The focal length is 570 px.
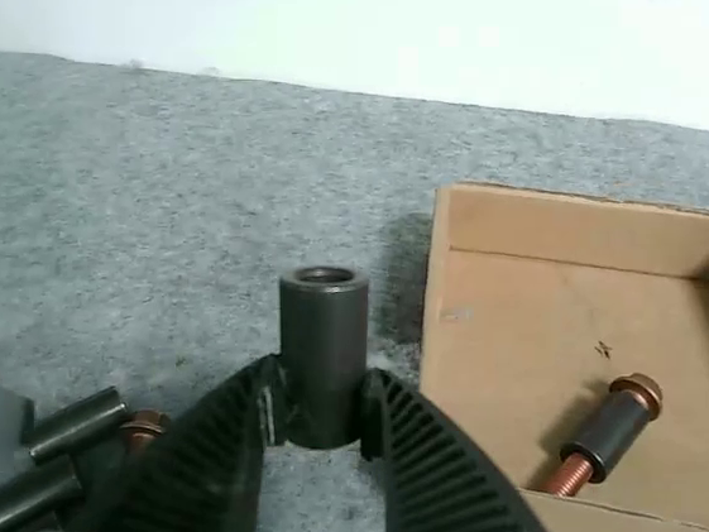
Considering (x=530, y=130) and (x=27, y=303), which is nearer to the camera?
(x=27, y=303)

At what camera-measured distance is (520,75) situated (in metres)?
0.42

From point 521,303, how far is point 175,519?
229 mm

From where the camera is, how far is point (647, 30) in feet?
1.28

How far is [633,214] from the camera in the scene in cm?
27.9

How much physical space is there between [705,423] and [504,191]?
0.433 feet

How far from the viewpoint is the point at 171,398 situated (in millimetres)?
234

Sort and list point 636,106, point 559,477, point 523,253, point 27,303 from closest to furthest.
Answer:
1. point 559,477
2. point 27,303
3. point 523,253
4. point 636,106

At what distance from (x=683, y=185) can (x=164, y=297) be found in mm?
323

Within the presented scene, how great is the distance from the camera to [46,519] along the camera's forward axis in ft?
0.62

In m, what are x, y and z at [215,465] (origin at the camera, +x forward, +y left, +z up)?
(0.092, 0.023, -0.032)

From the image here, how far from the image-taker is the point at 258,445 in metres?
0.11

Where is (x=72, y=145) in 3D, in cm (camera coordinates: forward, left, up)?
(37.3, 18.4, 7.8)

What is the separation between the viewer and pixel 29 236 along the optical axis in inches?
11.99

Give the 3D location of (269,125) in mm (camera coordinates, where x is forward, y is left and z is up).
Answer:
(402, 60, 99)

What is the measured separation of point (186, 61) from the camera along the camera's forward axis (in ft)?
1.49

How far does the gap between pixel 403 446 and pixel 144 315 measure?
19.9 centimetres

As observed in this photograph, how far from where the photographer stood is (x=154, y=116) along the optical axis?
16.00 inches

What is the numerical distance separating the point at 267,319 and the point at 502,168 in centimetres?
19.5

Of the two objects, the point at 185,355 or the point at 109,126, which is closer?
the point at 185,355

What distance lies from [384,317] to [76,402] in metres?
0.14

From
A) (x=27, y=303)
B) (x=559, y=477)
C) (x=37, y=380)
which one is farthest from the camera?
(x=27, y=303)

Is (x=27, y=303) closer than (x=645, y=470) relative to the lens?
No
